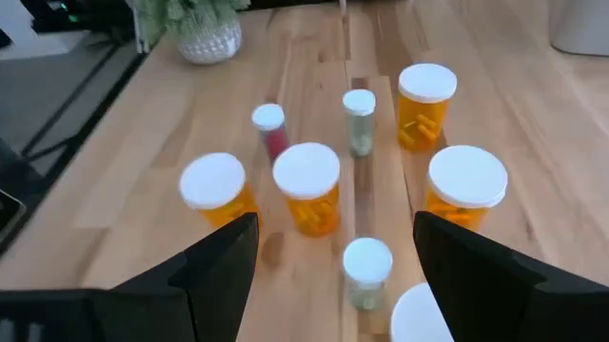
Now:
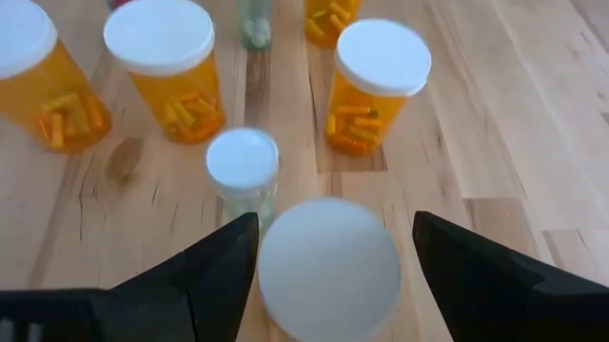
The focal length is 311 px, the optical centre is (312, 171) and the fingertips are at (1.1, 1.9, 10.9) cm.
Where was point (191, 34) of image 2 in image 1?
[326, 171]
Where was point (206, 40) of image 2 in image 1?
[336, 175]
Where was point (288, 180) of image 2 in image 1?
[397, 271]
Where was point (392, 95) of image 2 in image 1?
[475, 207]
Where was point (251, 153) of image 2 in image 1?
[374, 256]
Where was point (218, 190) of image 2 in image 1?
[351, 282]
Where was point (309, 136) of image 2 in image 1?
[408, 228]
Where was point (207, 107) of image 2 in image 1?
[329, 209]
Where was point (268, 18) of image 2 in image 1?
[370, 134]
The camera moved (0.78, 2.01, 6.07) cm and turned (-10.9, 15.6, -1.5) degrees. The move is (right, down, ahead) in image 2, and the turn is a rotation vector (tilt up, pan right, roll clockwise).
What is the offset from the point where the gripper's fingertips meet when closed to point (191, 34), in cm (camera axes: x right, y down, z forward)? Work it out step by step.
Same point in image 1: (326, 171)
Lens distortion: small
Without the rotation = (326, 171) rotated by (10.9, -15.6, 1.5) degrees = (240, 109)
Disparity in y = 109 − 34 = 75 px
Pixels from centre = 109 − 171 = -62 px
Depth = (focal length × move down − pixels from centre × move ahead) ÷ disparity = (311 × 2.01 − (-62) × 6.07) ÷ 75 = (625.11 − (-376.34)) ÷ 75 = 1001.45 ÷ 75 = 13.4 cm
Right of the camera = (x − centre x) × depth ÷ focal length = (191 − 312) × 13.4 ÷ 311 = -5.2 cm
Down from the camera = (y − centre y) × depth ÷ focal length = (34 − 171) × 13.4 ÷ 311 = -5.9 cm
From the fingertips = (right, down, depth) − fingertips = (-5.2, -5.9, 13.4) − (1.1, 1.9, 10.9) = (-6.3, -7.8, 2.5) cm
Would the fingertips close on that exact spot? no
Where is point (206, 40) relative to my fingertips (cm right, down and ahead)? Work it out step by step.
Same point in image 1: (336, 175)
Lens distortion: small
Without the rotation = (336, 175) rotated by (10.9, -15.6, 1.5) degrees = (251, 114)
Disparity in y = 114 − 40 = 74 px
Pixels from centre = 114 − 171 = -57 px
Depth = (focal length × move down − pixels from centre × move ahead) ÷ disparity = (311 × 2.01 − (-57) × 6.07) ÷ 74 = (625.11 − (-345.99)) ÷ 74 = 971.1 ÷ 74 = 13.1 cm
Right of the camera = (x − centre x) × depth ÷ focal length = (206 − 312) × 13.1 ÷ 311 = -4.5 cm
Down from the camera = (y − centre y) × depth ÷ focal length = (40 − 171) × 13.1 ÷ 311 = -5.5 cm
From the fingertips = (right, down, depth) − fingertips = (-4.5, -5.5, 13.1) − (1.1, 1.9, 10.9) = (-5.6, -7.4, 2.2) cm
Would the fingertips close on that exact spot? no
